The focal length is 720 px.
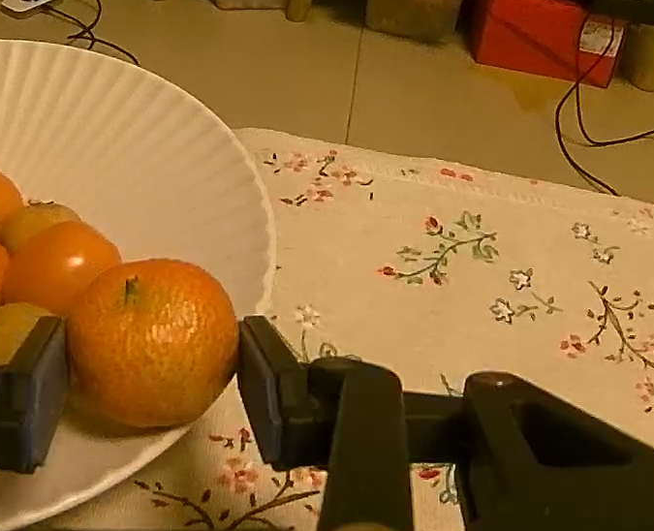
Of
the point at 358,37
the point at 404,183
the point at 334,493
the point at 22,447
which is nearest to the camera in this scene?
the point at 334,493

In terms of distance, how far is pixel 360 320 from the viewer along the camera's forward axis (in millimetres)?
240

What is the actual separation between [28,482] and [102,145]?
13.8 centimetres

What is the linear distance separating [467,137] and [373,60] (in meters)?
0.198

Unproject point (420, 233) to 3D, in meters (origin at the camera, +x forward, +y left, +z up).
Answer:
(0.274, -0.036, 0.012)

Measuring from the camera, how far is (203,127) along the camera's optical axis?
0.781ft

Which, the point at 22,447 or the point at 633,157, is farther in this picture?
the point at 633,157

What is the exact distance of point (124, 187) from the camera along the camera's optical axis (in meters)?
0.236

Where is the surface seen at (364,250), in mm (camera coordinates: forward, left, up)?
(263, -14, 5)

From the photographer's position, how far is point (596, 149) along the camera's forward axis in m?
0.924

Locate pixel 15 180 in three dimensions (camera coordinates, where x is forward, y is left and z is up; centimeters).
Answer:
(24.3, 11.3, 3.0)

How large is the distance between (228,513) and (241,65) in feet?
2.752

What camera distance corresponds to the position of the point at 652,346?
25.0 cm

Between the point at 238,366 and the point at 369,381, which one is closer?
the point at 369,381

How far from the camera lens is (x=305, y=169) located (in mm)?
286

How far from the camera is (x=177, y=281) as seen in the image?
13.5 cm

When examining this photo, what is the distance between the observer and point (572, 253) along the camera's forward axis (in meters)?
0.280

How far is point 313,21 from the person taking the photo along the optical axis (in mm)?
1058

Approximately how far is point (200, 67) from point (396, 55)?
29.5cm

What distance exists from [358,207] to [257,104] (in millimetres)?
645

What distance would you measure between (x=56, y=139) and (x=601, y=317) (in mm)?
214

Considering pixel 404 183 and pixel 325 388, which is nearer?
pixel 325 388

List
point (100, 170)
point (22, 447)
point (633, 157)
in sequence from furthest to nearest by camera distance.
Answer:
1. point (633, 157)
2. point (100, 170)
3. point (22, 447)
